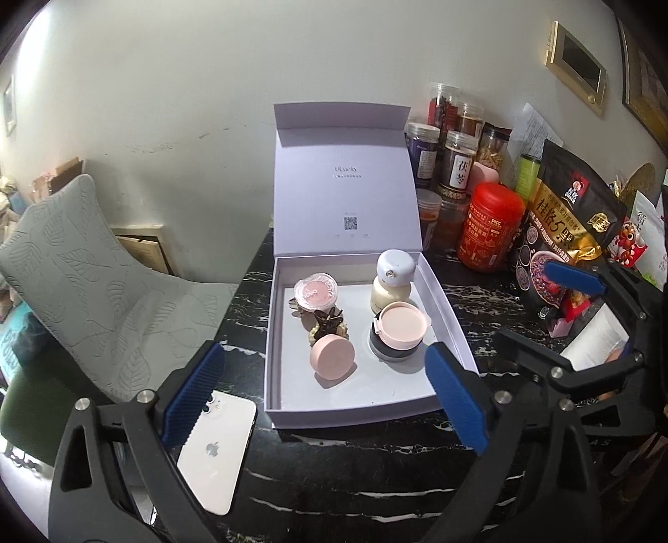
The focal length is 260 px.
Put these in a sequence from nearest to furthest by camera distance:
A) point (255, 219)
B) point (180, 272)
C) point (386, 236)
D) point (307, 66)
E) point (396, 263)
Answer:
point (396, 263), point (386, 236), point (307, 66), point (255, 219), point (180, 272)

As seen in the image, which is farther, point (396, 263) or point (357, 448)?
point (396, 263)

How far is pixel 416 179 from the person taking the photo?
42.1cm

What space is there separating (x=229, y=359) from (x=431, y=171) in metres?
0.45

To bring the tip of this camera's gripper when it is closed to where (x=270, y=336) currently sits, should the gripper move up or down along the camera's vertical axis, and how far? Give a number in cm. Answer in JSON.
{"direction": "down", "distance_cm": 4.2}

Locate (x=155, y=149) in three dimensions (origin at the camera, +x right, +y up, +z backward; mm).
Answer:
(-489, 338, -557)

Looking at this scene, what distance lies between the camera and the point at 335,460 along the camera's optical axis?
212 mm

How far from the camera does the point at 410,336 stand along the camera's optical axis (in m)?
0.27

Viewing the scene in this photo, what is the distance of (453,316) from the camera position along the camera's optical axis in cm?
28.9

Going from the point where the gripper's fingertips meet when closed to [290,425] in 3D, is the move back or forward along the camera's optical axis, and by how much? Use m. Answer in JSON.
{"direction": "forward", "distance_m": 0.100}

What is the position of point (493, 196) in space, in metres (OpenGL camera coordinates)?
(0.281, 0.119, -0.351)

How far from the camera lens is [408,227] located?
38.1 cm

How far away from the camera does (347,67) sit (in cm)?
40.1

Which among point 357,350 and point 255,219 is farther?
point 255,219

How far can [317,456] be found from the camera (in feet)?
0.71

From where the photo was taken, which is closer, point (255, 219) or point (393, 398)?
point (393, 398)

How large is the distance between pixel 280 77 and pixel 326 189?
0.30 metres

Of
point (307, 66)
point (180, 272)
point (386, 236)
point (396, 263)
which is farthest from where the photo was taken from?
point (180, 272)

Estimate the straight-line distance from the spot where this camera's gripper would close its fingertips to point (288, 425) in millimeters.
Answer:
169

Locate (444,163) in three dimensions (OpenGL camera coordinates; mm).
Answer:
(215, 188, -399)

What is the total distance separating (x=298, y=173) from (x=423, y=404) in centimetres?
36.0

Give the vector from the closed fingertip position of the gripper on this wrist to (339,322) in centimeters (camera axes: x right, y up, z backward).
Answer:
(1.8, -3.4, -18.8)

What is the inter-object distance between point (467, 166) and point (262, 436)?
503 mm

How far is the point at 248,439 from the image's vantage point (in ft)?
0.73

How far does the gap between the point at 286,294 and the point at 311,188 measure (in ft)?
0.55

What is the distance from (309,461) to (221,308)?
0.61 meters

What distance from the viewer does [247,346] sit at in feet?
1.05
